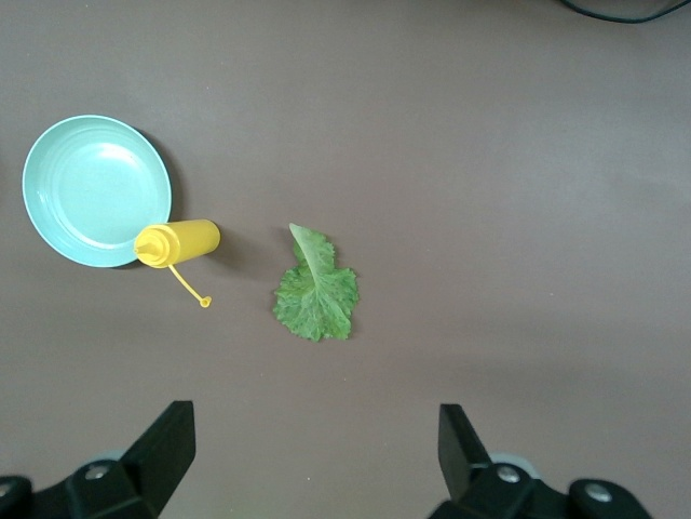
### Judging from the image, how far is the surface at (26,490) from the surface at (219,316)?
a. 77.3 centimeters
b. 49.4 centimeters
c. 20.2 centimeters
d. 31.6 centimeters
b.

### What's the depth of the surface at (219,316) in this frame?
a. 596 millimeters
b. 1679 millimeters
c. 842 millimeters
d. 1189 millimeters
a.

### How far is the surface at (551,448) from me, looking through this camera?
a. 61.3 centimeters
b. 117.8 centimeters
a.

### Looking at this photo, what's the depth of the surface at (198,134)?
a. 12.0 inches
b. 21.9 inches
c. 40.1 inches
b.

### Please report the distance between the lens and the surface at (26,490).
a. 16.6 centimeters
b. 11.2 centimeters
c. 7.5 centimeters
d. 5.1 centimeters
b.

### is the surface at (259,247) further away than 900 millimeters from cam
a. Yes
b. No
b.

